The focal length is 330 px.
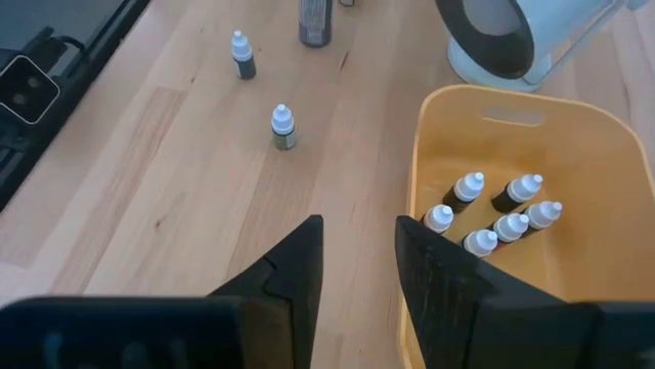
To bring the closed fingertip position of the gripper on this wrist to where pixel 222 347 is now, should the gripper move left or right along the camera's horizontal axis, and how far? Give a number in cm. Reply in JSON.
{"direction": "left", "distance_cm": 2.1}

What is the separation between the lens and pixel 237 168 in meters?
0.28

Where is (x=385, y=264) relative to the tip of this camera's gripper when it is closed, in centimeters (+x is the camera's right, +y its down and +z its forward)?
(3.3, 4.2, 14.2)

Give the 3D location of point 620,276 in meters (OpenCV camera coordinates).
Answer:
(0.187, 0.058, 0.210)

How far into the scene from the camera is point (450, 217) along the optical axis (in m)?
0.22

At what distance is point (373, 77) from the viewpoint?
0.33 m

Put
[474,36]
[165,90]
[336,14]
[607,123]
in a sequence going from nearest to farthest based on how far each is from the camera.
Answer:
[607,123] < [474,36] < [165,90] < [336,14]

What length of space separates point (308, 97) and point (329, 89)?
2.2cm

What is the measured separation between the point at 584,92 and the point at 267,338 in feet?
1.36

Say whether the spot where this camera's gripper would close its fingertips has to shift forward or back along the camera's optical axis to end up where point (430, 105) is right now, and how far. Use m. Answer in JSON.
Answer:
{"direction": "forward", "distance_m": 0.119}

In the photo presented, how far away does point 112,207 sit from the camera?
0.26 meters

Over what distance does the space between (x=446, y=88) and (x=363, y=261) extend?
0.14 metres

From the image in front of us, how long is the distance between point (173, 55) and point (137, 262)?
21.0 cm

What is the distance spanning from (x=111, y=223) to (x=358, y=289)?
196 mm

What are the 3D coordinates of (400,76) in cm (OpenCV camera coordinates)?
(7.3, -11.0, 33.5)

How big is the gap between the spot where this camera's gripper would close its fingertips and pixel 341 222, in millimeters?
155

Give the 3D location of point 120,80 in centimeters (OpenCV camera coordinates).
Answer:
(-20.1, -10.1, 31.8)

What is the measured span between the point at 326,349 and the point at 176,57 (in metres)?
0.30

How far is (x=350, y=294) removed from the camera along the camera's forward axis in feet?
0.79

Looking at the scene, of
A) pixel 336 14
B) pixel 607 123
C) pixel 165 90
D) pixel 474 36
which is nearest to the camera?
pixel 607 123

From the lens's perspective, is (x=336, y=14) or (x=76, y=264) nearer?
(x=76, y=264)

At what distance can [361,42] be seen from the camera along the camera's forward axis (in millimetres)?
353

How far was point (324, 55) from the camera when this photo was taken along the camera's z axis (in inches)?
13.47

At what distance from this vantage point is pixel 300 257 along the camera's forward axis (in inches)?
2.99

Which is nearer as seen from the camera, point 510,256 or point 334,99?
point 510,256

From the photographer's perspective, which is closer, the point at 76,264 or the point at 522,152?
the point at 76,264

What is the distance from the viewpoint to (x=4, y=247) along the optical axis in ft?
0.80
